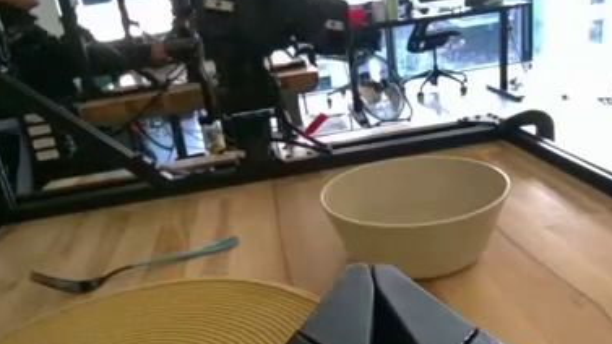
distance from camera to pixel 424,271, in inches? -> approx. 17.2 in
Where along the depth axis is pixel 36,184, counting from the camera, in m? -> approx. 0.886 m
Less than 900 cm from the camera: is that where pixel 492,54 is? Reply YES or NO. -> YES
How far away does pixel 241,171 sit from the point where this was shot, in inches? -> approx. 29.8 in
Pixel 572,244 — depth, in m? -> approx. 0.461 m
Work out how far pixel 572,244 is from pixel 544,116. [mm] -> approx. 340 mm
